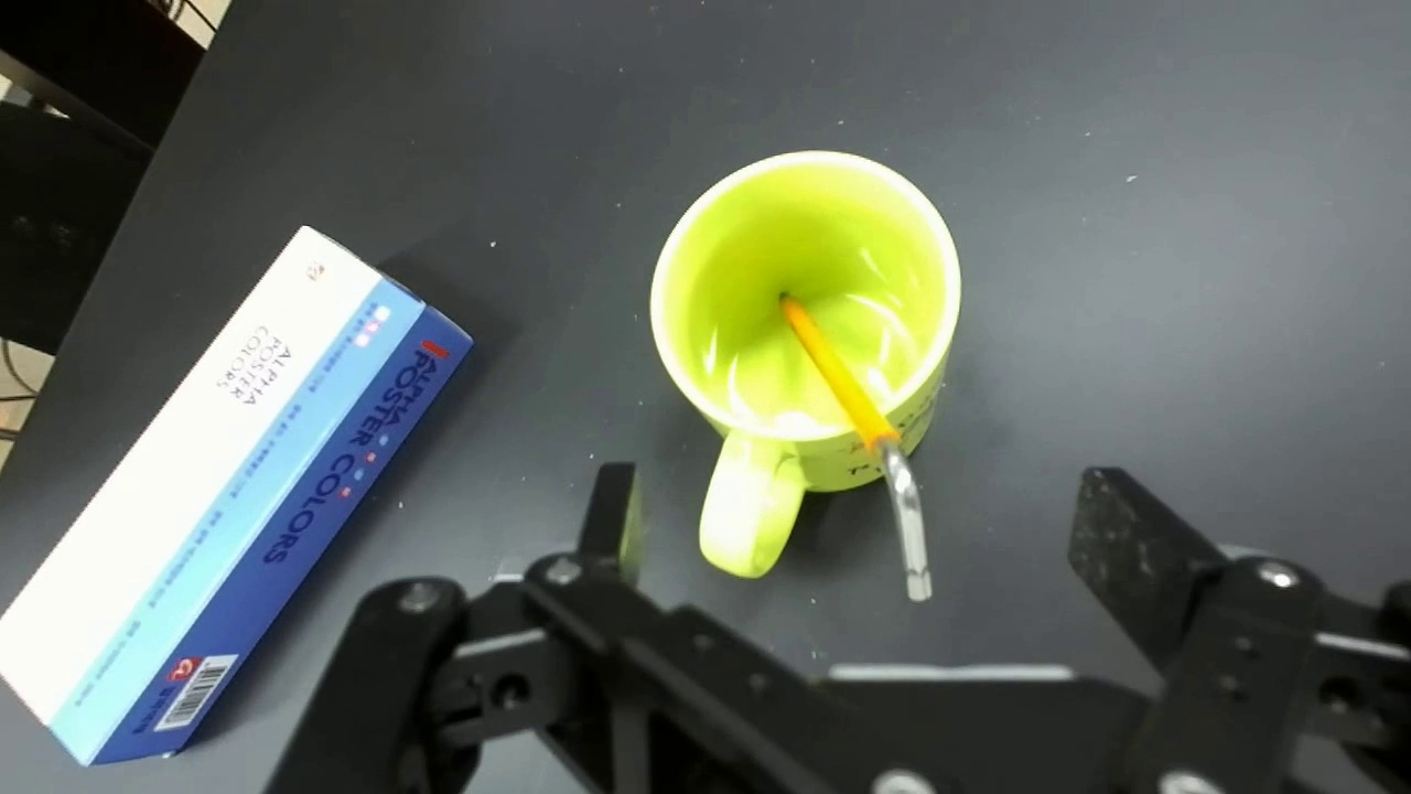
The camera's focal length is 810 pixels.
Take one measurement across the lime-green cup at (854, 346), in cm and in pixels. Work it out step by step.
True size ≈ 7.4 cm
Edges: (678, 385), (956, 324)
Apparent size = √((956 - 678)² + (385 - 324)²) = 285 px
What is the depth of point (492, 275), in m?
0.354
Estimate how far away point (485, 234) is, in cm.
36.1
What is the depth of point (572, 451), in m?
0.324
